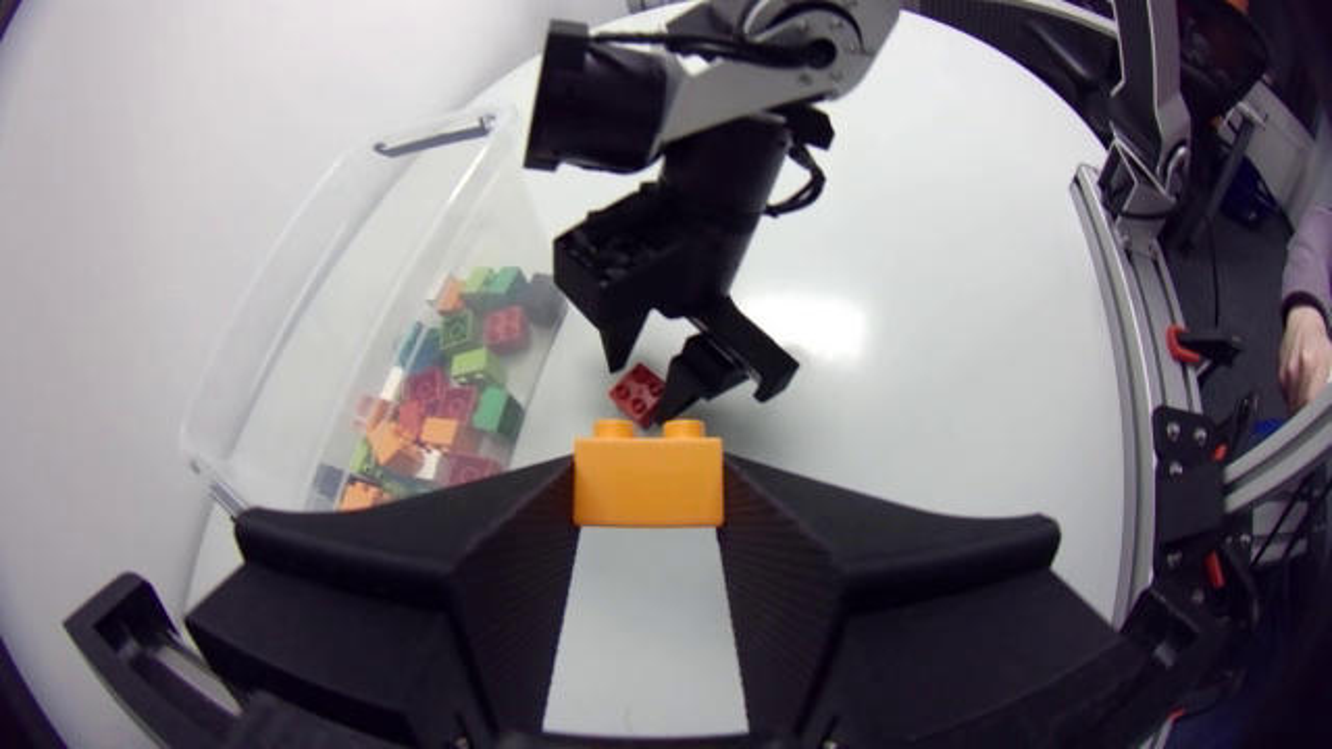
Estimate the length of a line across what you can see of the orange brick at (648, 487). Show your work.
Real span ≈ 1.9 cm
Edge pixels: (648, 437), (648, 527)
Span in the image = 527 - 437 = 90 px
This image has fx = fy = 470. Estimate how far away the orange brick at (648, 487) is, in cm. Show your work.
Distance = focal length · real span / span in the image = 470 · 1.9 / 90 = 9.9 cm
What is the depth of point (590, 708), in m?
0.224
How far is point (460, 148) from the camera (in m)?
0.304
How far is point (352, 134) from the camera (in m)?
0.537
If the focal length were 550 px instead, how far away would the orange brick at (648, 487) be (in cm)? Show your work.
Distance = focal length · real span / span in the image = 550 · 1.9 / 90 = 11.6 cm
